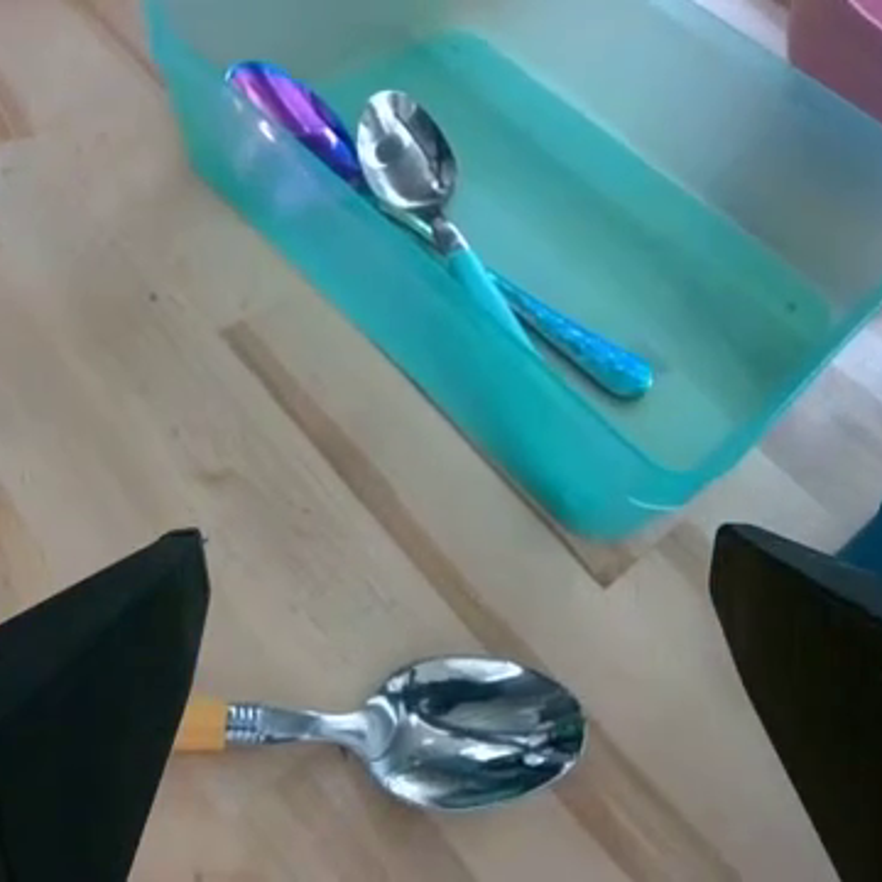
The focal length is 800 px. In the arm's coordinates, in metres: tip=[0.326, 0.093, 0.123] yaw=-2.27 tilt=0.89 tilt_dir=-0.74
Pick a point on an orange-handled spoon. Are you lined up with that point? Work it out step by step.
Orange-handled spoon: pixel (447, 719)
Going straight down, the gripper lands at: (418, 733)
Error right in the picture ≈ 0.007 m
Error up in the picture ≈ 0.004 m
Picture right, in the arm's axes = (cos(yaw), sin(yaw)) = (cos(-2.27), sin(-2.27)) = (-0.644, -0.765)
Picture up, in the arm's axes = (-sin(yaw), cos(yaw)) = (0.765, -0.644)
Move = error right × picture right + error up × picture up = 0.007 × (-0.644, -0.765) + 0.004 × (0.765, -0.644) = (-0.001, -0.008) m
Goal = tip + move = (0.326, 0.093) + (-0.001, -0.008) = (0.325, 0.085) m
Length of the move = √((-0.001)² + (-0.008)²) = 0.008 m
Lined up (within 0.02 m)? 0.008 < 0.02, so yes
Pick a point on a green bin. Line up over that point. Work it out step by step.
Green bin: pixel (608, 491)
Going straight down, the gripper lands at: (418, 733)
Error right in the picture ≈ 0.053 m
Error up in the picture ≈ 0.063 m
Picture right, in the arm's axes = (cos(yaw), sin(yaw)) = (cos(-2.27), sin(-2.27)) = (-0.644, -0.765)
Picture up, in the arm's axes = (-sin(yaw), cos(yaw)) = (0.765, -0.644)
Move = error right × picture right + error up × picture up = 0.053 × (-0.644, -0.765) + 0.063 × (0.765, -0.644) = (0.014, -0.081) m
Goal = tip + move = (0.326, 0.093) + (0.014, -0.081) = (0.340, 0.012) m
Length of the move = √(0.014² + (-0.081)²) = 0.082 m
Lined up before the move (within 0.02 m)? 0.082 ≥ 0.02, so no
